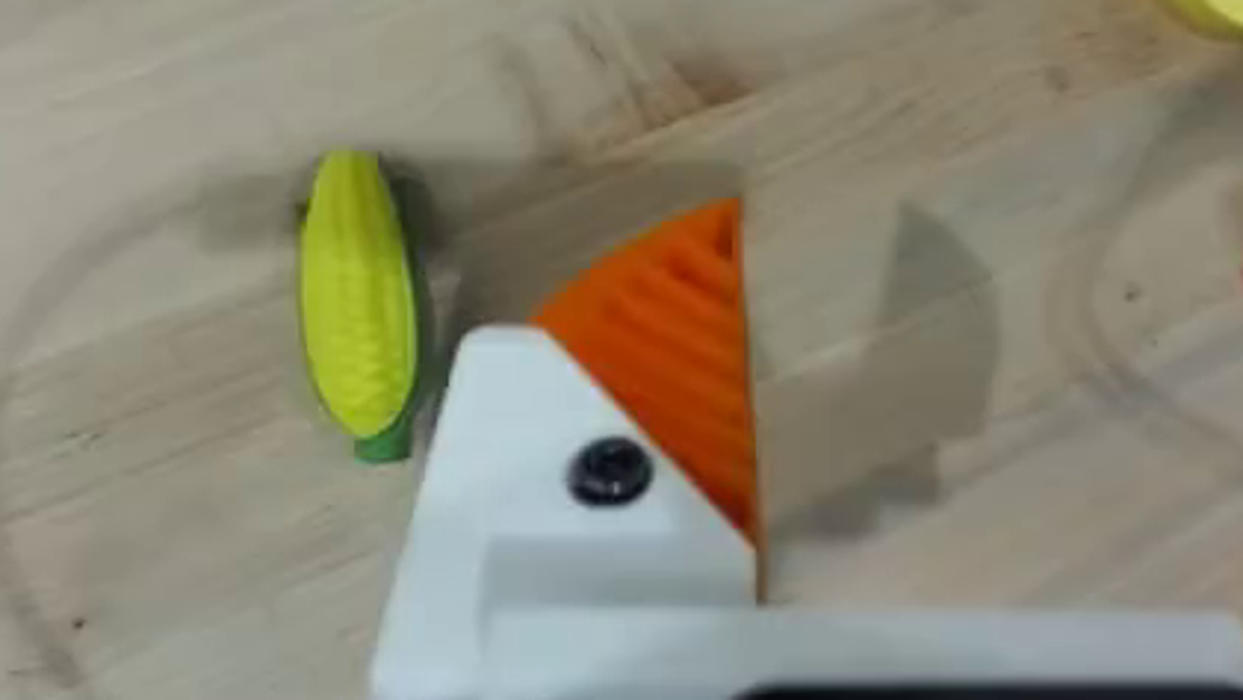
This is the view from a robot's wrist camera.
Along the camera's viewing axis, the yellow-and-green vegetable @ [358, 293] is 31 cm out.
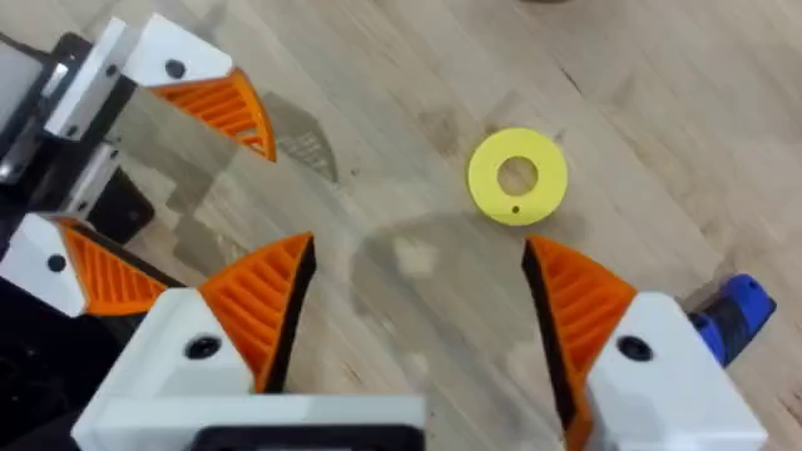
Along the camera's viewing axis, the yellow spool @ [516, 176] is 43 cm out.
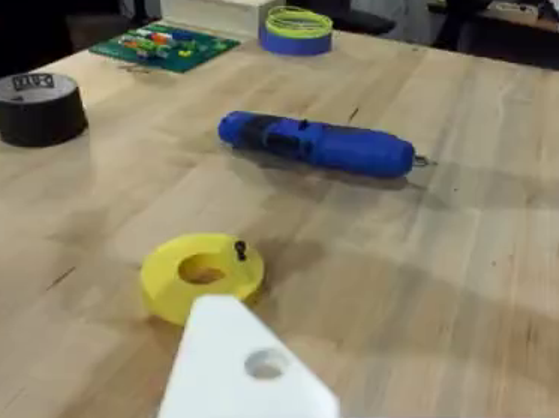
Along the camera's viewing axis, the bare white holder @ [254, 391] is 12 cm out.
